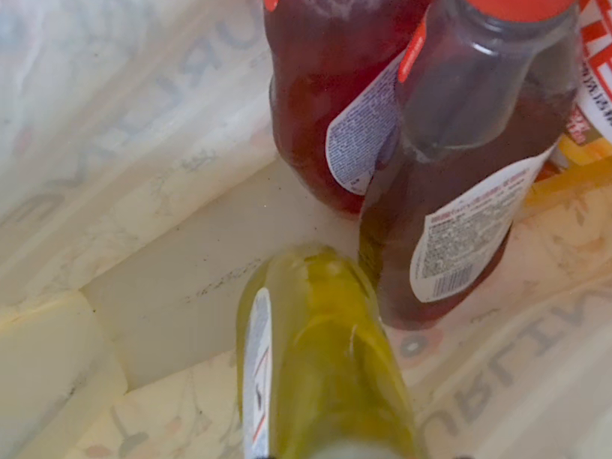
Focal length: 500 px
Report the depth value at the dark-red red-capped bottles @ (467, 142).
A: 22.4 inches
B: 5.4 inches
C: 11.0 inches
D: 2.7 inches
B: 5.4 inches
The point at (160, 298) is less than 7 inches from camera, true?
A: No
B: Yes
A: No
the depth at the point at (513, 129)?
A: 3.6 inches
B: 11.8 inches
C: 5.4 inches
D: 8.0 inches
C: 5.4 inches
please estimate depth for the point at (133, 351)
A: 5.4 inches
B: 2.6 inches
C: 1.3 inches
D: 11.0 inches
D: 11.0 inches
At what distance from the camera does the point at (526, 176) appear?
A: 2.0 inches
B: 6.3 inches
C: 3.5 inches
B: 6.3 inches
